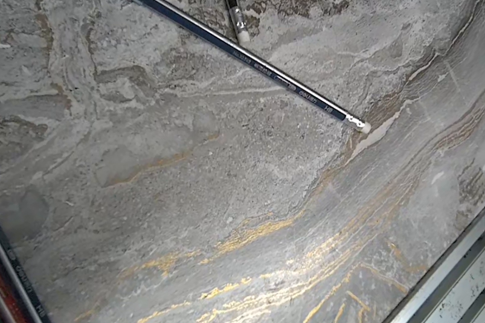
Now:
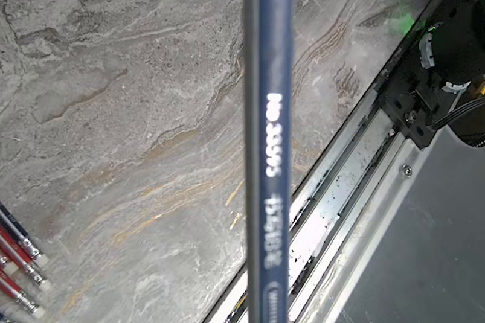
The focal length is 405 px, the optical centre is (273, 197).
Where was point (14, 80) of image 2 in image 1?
[82, 127]
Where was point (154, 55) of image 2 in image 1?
[255, 119]
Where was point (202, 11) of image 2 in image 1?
[320, 71]
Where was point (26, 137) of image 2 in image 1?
[81, 202]
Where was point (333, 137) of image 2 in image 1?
[444, 252]
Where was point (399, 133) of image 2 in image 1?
out of view
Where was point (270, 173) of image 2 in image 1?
moved
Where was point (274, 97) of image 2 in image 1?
moved
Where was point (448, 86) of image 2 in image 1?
out of view
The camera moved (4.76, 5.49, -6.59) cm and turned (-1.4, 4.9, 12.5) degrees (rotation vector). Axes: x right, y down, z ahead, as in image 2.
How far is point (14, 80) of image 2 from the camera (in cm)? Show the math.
Same point in image 1: (82, 127)
Lens distortion: small, but non-square pixels can throw off triangulation
Estimated depth ≈ 25.6 cm
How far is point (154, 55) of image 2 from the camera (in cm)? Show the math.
Same point in image 1: (255, 119)
Lens distortion: small, but non-square pixels can throw off triangulation
Estimated depth ≈ 29.9 cm
